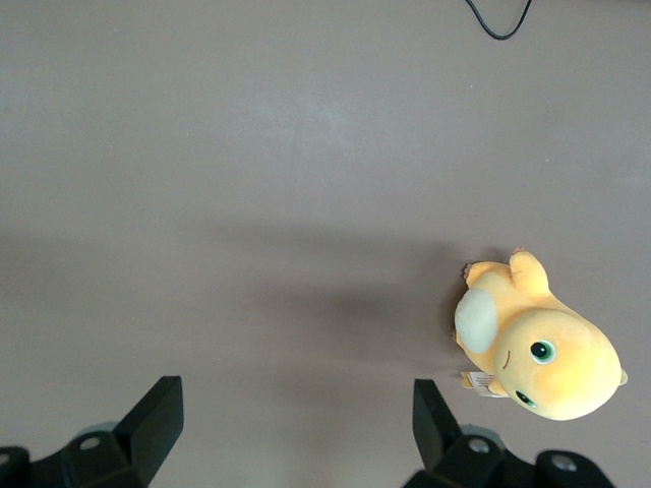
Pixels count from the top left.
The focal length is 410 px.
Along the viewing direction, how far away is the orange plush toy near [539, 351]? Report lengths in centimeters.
~40.7 centimeters
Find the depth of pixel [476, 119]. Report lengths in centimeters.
~53.9 centimeters
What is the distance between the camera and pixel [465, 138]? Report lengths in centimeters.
~54.3 centimeters
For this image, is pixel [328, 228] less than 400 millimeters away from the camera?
no
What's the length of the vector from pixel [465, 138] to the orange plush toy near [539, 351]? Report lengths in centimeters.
~28.5 centimeters
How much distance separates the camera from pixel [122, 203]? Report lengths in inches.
~22.0 inches
